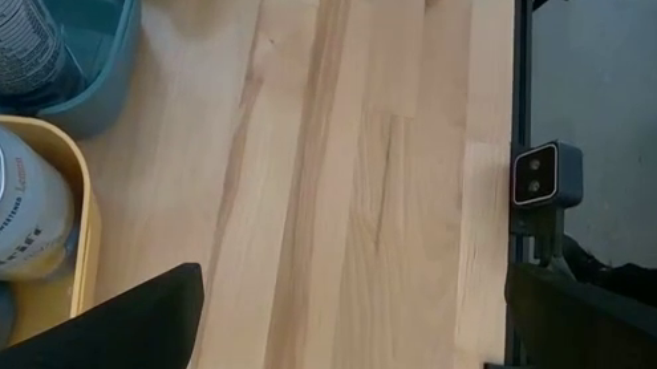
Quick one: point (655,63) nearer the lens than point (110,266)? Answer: no
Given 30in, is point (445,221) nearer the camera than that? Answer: yes
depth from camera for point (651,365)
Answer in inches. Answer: 2.7in.
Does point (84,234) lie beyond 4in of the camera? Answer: yes
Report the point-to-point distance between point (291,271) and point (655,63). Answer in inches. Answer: Close to 80.3in.
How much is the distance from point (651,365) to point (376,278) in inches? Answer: It comes to 9.9in.
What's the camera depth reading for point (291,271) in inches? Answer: I'd estimate 11.9in.
